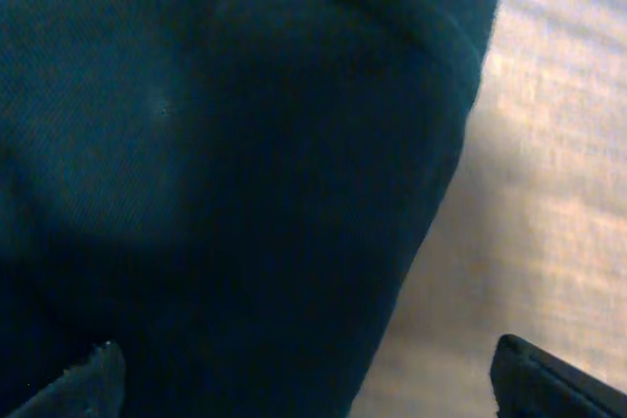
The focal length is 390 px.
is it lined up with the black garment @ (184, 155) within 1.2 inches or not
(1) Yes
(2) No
(2) No
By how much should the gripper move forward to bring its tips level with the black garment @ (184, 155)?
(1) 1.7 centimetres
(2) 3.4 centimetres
(2) 3.4 centimetres
